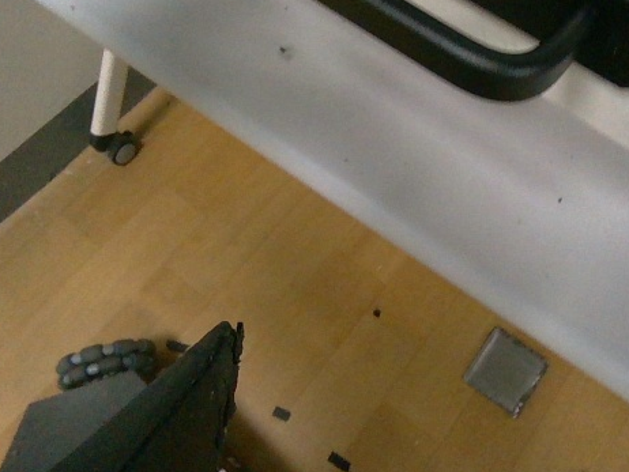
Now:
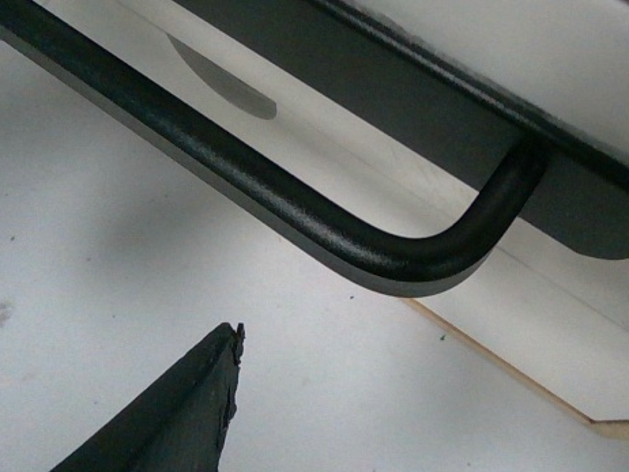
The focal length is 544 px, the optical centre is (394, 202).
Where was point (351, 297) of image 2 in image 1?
hidden
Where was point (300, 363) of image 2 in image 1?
hidden
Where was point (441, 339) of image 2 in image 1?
hidden
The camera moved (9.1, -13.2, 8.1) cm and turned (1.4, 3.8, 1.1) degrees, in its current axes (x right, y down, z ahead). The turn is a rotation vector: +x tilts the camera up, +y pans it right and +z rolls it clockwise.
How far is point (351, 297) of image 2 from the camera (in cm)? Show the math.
Same point in image 1: hidden, so can't triangulate
Estimated depth ≈ 26.1 cm
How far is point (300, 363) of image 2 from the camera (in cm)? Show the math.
Same point in image 1: hidden, so can't triangulate
Estimated depth ≈ 24.7 cm
